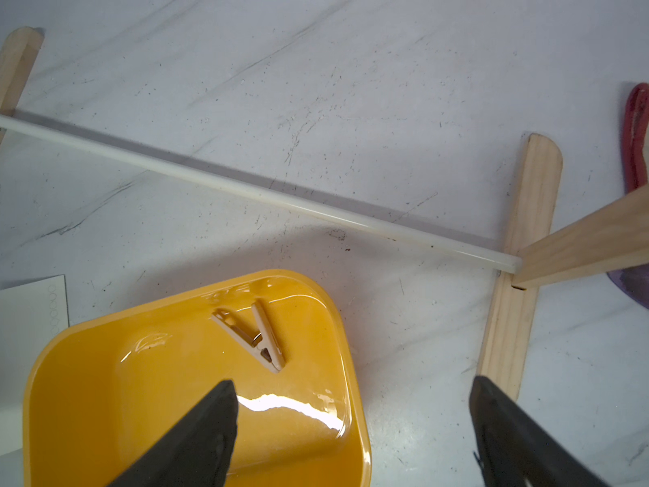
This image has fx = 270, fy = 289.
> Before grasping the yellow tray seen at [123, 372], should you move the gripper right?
No
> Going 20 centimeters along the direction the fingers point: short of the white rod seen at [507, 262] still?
No
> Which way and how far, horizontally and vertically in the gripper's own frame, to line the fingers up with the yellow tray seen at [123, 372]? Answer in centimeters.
Go 21.3 centimeters left and 13.2 centimeters down.
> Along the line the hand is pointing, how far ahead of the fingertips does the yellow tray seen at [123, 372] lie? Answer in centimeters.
Approximately 11.1 centimeters.
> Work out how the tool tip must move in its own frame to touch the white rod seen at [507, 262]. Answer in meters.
The gripper should go 0.124 meters right, 0.026 meters down and 0.124 meters forward.
